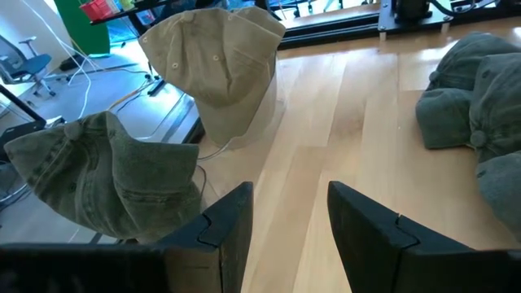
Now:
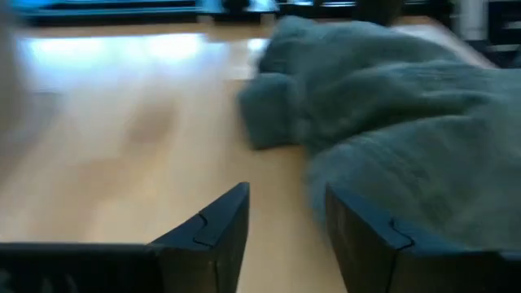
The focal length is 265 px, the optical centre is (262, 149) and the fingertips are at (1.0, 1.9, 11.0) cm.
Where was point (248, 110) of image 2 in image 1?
[422, 117]
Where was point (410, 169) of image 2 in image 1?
out of view
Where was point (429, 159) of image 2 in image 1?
out of view
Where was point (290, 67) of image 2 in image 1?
[467, 83]
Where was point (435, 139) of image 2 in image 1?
out of view
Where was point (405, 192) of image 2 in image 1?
out of view
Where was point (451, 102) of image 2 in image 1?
out of view
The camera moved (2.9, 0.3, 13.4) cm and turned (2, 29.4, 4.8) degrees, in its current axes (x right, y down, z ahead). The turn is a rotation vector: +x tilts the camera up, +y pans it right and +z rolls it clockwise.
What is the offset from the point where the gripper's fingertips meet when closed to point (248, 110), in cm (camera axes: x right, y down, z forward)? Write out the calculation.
Same point in image 1: (422, 117)
Lens distortion: small, but the parallax is too slight for a reliable depth
Depth by eye ≈ 24.7 cm
Right of the camera = (x − centre x) × depth / focal length = (248 − 262) × 24.7 / 265 = -1.3 cm
Down from the camera = (y − centre y) × depth / focal length = (110 − 149) × 24.7 / 265 = -3.6 cm
From the fingertips = (right, down, depth) − fingertips = (-1.3, -3.6, 24.7) − (1.0, 1.9, 11.0) = (-2.3, -5.5, 13.7) cm
Would closing now pinch that exact spot? no
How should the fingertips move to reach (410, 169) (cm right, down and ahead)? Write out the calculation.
Same point in image 1: out of view, so can't triangulate
Depth by eye ≈ 13.4 cm
Right of the camera = (x − centre x) × depth / focal length = (410 − 262) × 13.4 / 265 = 7.5 cm
Down from the camera = (y − centre y) × depth / focal length = (169 − 149) × 13.4 / 265 = 1.0 cm
From the fingertips = (right, down, depth) − fingertips = (7.5, 1.0, 13.4) − (1.0, 1.9, 11.0) = (6.5, -0.9, 2.4) cm
Would closing now pinch that exact spot? no
